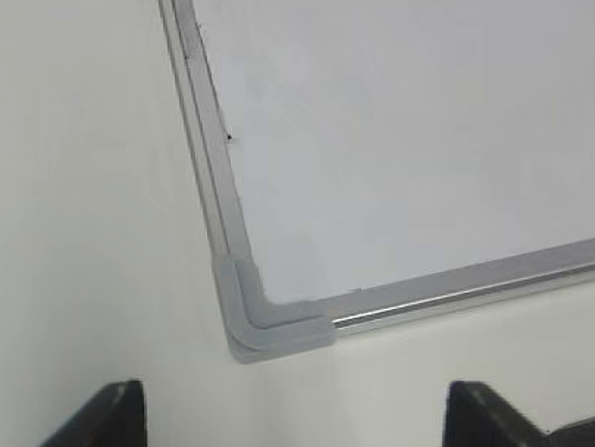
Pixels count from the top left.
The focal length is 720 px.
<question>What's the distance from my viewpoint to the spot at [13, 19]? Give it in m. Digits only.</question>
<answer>0.419</answer>
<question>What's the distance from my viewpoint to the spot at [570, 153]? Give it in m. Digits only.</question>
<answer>0.375</answer>
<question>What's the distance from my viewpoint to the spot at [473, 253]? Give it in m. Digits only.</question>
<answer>0.350</answer>
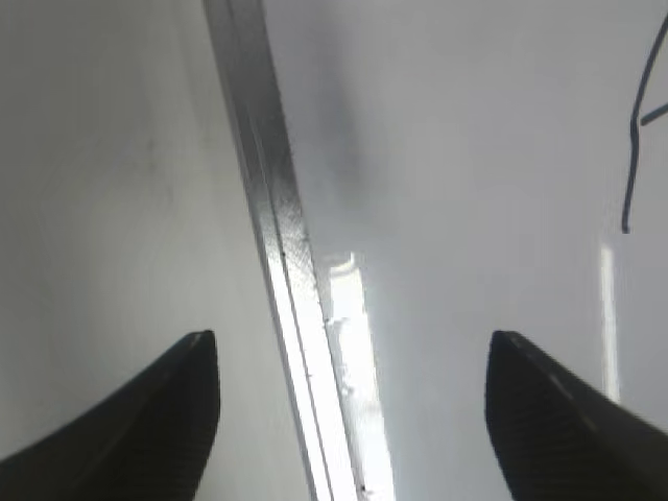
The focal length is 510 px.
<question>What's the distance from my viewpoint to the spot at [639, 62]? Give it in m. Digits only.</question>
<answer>0.210</answer>
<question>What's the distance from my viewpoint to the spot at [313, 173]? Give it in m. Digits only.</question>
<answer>0.193</answer>
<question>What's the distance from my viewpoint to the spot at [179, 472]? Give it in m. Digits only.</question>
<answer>0.096</answer>
